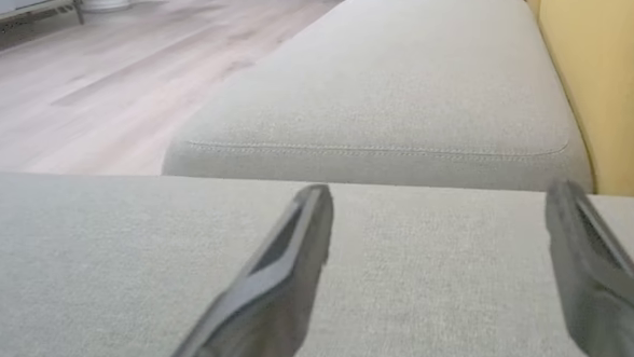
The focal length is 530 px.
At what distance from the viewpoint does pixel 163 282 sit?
1.251 ft

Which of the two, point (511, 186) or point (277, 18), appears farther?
point (277, 18)

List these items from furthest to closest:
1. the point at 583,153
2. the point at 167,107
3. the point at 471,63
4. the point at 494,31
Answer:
the point at 167,107 → the point at 494,31 → the point at 471,63 → the point at 583,153

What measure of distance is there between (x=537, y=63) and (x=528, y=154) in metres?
0.32

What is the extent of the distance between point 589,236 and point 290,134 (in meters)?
0.62

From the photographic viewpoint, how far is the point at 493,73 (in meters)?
0.78

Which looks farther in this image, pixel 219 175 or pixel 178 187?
pixel 219 175

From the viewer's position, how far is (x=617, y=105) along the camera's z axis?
0.55 m

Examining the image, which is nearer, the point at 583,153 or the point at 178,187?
the point at 178,187

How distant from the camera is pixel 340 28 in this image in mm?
1107

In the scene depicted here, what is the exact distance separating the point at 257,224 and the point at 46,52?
8.472 ft

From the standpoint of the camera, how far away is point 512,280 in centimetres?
33.0

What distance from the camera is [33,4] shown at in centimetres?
286.0

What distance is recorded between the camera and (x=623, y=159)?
550 mm

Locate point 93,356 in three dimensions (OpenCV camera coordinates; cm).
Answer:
(-12.2, 9.9, 32.9)

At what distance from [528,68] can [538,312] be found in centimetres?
62.3

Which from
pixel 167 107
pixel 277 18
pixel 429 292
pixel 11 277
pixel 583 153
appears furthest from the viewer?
pixel 277 18

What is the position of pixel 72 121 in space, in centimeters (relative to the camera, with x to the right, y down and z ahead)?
(-74.0, -18.0, 182.1)

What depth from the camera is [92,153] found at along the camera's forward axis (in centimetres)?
157.2

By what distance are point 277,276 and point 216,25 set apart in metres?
3.06

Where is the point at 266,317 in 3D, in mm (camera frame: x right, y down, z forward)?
(-7, 20, 82)

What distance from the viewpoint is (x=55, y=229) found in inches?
18.55

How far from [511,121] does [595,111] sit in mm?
112
